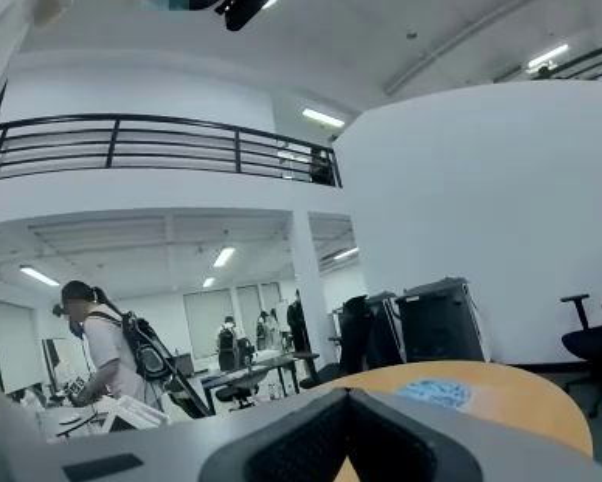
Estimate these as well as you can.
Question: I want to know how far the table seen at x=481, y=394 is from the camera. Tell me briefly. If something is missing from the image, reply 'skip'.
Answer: Its depth is about 0.45 m.

